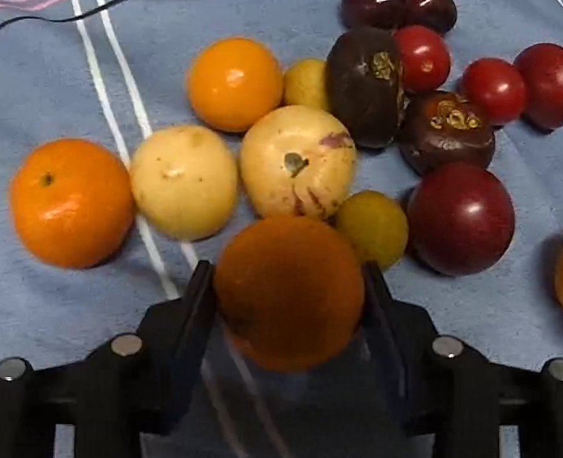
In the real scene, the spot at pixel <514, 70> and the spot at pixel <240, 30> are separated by 0.129 m, point to point.
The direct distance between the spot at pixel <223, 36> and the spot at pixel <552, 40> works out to 0.199 m.
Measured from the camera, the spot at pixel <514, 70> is 0.148 m away.
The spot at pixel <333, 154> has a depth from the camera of 0.125 m.
